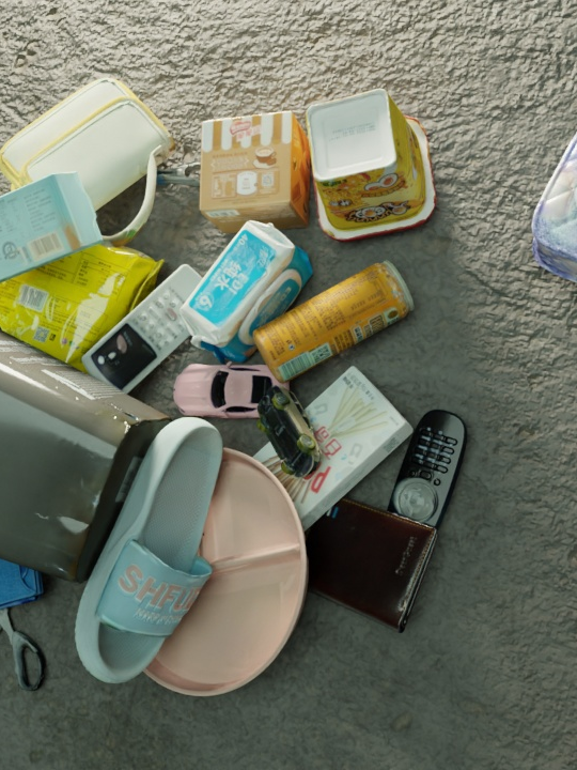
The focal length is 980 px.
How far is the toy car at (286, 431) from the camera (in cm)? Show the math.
Edges: (265, 391), (313, 472)
Real size ~ 8.6 cm
Size in the image = sqrt((313 - 265)**2 + (472 - 391)**2) = 94 px
Distance = focal length * real size / size in the image = 980 * 8.6 / 94 = 89.7 cm
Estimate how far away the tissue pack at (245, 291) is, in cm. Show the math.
Edges: (286, 236), (200, 347)
Real size ~ 13.6 cm
Size in the image = sqrt((286 - 200)**2 + (347 - 236)**2) = 140 px
Distance = focal length * real size / size in the image = 980 * 13.6 / 140 = 95.2 cm
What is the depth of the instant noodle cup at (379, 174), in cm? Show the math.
Edges: (355, 95), (382, 234)
Real size ~ 13.3 cm
Size in the image = sqrt((382 - 355)**2 + (234 - 95)**2) = 142 px
Distance = focal length * real size / size in the image = 980 * 13.3 / 142 = 91.8 cm
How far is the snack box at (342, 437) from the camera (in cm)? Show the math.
Edges: (286, 489), (386, 397)
Real size ~ 12.8 cm
Size in the image = sqrt((386 - 286)**2 + (489 - 397)**2) = 136 px
Distance = focal length * real size / size in the image = 980 * 12.8 / 136 = 92.2 cm
